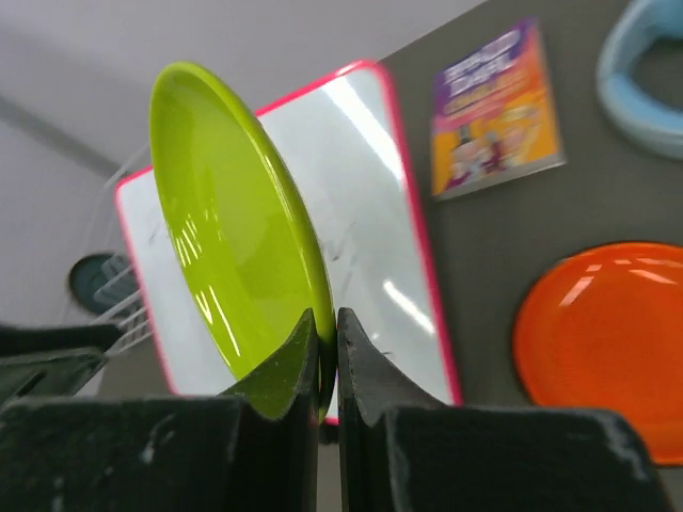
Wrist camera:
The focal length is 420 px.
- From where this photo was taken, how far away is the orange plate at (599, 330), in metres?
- about 0.309 metres
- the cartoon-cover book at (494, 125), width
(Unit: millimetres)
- about 134 millimetres
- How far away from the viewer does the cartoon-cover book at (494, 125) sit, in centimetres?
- about 44.4 centimetres
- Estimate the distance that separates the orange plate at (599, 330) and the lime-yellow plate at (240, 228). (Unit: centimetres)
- about 27.3 centimetres
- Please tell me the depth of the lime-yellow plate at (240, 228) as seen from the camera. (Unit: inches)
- about 7.7 inches
